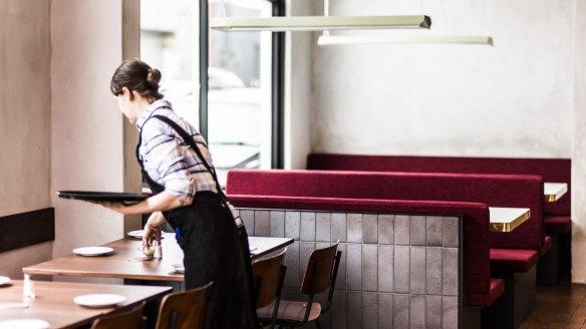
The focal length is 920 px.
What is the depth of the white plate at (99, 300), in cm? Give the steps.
Opposite edges: (73, 300), (126, 300)
True size ≈ 19.6 cm
Apparent size = 126 - 73 = 53 px
Depth = focal length · true size / apparent size = 920 · 19.6 / 53 = 340.2 cm
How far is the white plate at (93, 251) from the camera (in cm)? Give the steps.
Opposite edges: (72, 251), (114, 251)
True size ≈ 21.2 cm
Apparent size = 114 - 72 = 42 px
Depth = focal length · true size / apparent size = 920 · 21.2 / 42 = 464.4 cm
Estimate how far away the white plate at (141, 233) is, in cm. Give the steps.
Opposite edges: (126, 233), (164, 235)
True size ≈ 21.3 cm
Apparent size = √((164 - 126)² + (235 - 233)²) = 38 px
Depth = focal length · true size / apparent size = 920 · 21.3 / 38 = 515.7 cm
